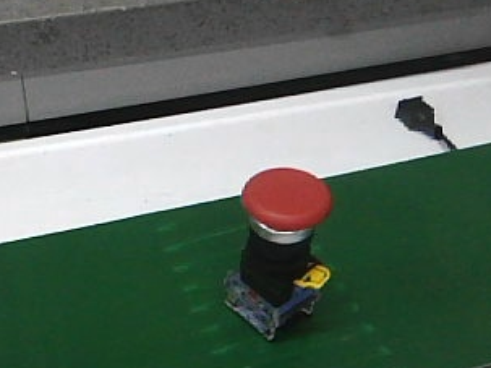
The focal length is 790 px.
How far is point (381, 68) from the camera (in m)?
0.652
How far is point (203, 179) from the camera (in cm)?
56.7
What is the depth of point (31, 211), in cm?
54.4
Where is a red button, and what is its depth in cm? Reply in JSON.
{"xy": [287, 198], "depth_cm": 31.7}
